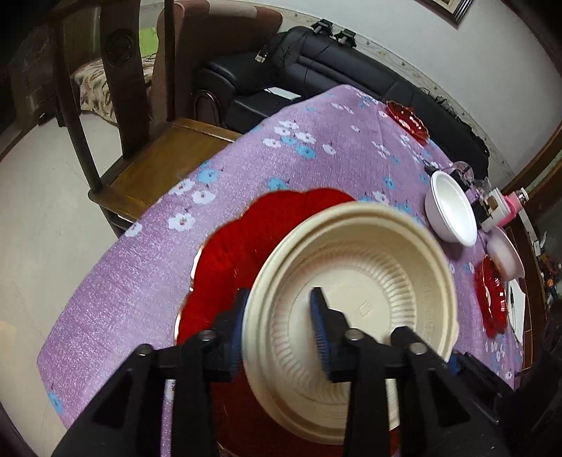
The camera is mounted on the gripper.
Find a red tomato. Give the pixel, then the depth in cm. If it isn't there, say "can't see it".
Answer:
can't see it
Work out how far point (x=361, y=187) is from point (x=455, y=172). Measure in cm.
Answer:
33 centimetres
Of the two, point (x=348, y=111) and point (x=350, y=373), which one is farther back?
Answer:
Point (x=348, y=111)
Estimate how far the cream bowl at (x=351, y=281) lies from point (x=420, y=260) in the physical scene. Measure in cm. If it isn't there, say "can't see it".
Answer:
5 centimetres
